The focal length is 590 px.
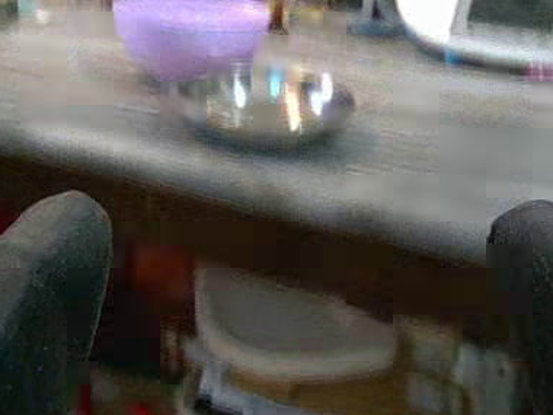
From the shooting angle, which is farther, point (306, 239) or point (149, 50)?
point (149, 50)

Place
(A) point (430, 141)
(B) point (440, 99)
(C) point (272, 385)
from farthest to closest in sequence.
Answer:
1. (C) point (272, 385)
2. (B) point (440, 99)
3. (A) point (430, 141)

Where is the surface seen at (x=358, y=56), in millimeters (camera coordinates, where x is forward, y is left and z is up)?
(746, -103, 192)

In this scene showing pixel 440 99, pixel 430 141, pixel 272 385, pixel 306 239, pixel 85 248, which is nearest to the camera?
pixel 85 248

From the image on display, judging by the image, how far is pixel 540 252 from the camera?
8.8 centimetres

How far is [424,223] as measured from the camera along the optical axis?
36.3cm

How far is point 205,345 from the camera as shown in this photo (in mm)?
859

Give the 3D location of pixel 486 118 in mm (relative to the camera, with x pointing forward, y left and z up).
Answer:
(560, -196, 84)

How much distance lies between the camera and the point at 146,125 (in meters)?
0.457

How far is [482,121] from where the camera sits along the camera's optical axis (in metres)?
0.552

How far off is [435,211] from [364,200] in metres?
0.045

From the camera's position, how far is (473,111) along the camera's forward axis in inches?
22.91

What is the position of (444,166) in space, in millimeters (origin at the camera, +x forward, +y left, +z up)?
(439, -123, 30)

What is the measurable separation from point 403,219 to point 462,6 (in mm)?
422

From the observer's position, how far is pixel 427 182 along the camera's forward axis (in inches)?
16.21

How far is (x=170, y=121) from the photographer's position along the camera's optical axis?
0.466 metres

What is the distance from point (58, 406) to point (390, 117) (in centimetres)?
48.6

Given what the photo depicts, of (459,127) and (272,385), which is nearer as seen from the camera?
(459,127)

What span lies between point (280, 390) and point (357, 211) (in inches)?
21.13

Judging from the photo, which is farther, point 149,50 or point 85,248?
point 149,50

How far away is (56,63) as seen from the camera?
0.587m

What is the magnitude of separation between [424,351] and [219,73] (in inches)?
24.85

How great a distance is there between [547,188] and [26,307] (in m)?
0.418
